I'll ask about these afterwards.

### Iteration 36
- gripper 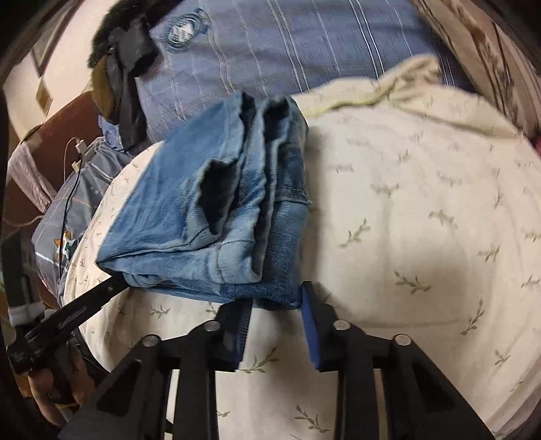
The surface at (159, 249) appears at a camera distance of 11.7cm.
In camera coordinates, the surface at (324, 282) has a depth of 11.9cm.

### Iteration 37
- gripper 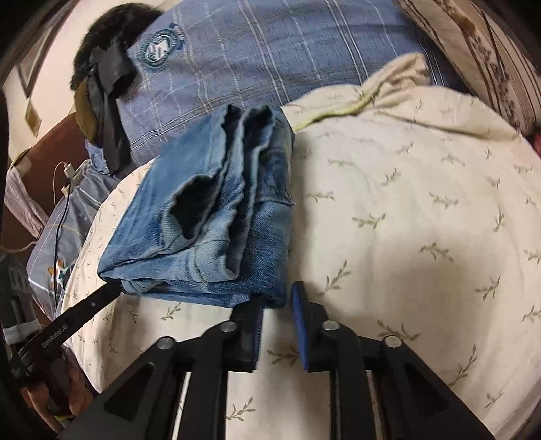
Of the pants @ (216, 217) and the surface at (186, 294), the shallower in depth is the pants @ (216, 217).
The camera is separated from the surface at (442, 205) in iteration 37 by 10.8cm.
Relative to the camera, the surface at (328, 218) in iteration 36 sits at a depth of 14.3cm.
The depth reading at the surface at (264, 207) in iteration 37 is 11.1cm.
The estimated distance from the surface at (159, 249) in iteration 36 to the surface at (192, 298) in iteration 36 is 5.2cm.
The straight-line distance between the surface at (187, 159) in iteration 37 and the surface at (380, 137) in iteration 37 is 19.2cm.
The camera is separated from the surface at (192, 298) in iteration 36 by 14.7cm.
